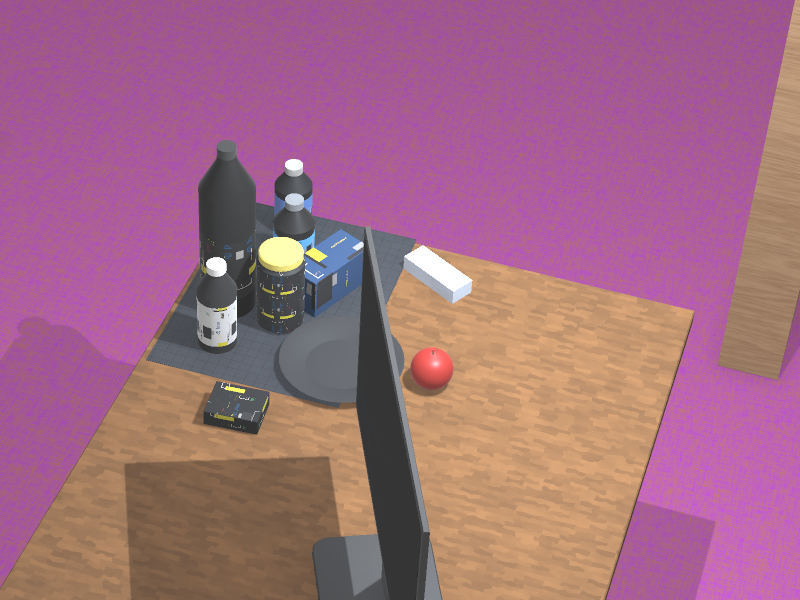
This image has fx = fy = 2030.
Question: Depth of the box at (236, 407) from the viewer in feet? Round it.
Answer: 10 ft

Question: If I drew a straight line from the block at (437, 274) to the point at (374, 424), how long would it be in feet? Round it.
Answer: 2 ft

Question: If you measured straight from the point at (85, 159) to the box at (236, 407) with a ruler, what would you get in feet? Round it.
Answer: 6 ft

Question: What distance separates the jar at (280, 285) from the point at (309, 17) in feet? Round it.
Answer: 8 ft

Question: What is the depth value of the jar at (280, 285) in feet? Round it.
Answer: 10 ft

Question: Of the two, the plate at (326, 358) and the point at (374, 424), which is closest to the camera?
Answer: The point at (374, 424)

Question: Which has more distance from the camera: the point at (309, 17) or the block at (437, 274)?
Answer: The point at (309, 17)

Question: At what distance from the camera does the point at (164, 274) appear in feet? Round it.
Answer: 15 ft

